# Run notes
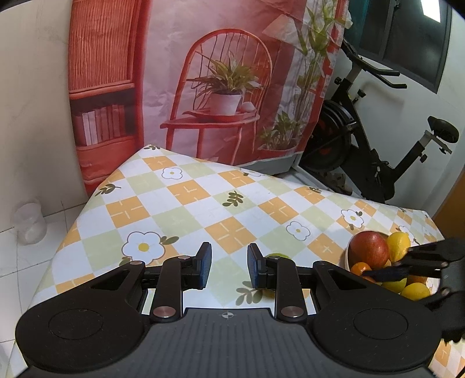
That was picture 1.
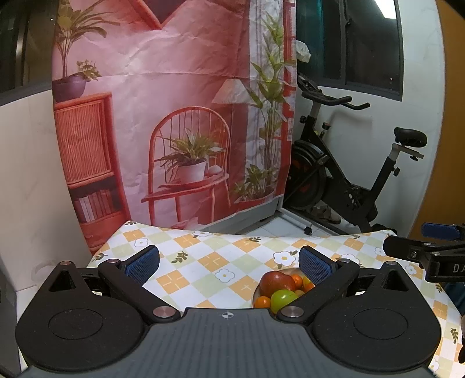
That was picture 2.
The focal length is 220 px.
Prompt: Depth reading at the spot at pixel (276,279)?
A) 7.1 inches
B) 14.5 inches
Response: B)

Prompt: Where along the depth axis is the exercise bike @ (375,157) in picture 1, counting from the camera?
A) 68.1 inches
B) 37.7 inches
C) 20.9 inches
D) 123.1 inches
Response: B)

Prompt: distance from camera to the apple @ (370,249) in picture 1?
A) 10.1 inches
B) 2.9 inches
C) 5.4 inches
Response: A)

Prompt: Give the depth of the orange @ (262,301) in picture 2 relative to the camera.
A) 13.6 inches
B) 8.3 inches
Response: A)

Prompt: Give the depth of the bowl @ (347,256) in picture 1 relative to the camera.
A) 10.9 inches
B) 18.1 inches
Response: A)

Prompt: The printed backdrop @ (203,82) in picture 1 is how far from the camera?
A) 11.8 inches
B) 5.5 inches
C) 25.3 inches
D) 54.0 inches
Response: C)

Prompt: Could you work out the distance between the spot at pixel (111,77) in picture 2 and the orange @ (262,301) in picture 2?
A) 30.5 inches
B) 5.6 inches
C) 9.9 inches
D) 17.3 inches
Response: A)

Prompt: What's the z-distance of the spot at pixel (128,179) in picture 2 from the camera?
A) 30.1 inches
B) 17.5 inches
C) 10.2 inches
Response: A)

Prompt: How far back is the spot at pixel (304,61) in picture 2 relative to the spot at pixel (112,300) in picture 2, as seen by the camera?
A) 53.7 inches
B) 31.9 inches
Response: A)

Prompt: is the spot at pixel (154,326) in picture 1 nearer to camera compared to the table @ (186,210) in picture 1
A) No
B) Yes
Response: B)

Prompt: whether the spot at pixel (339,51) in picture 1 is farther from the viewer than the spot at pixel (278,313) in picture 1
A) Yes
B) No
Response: A)

